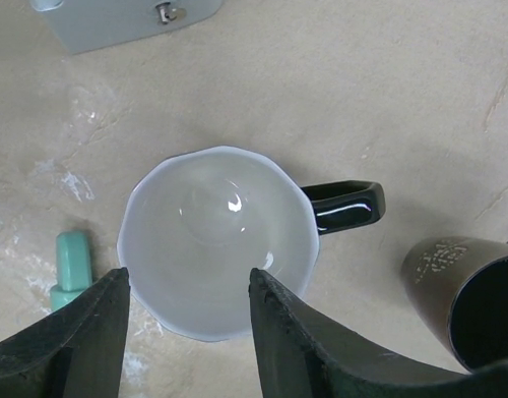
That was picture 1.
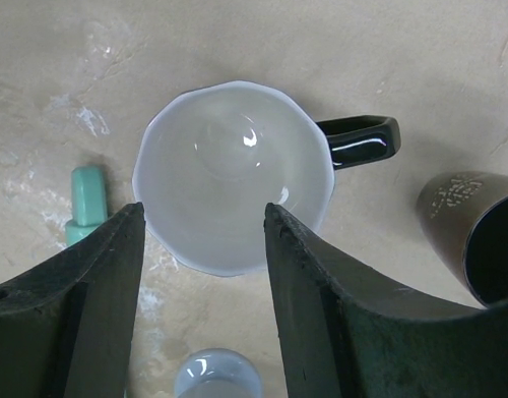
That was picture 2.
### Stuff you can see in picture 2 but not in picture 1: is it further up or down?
Down.

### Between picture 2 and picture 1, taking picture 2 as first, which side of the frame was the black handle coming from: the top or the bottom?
The top.

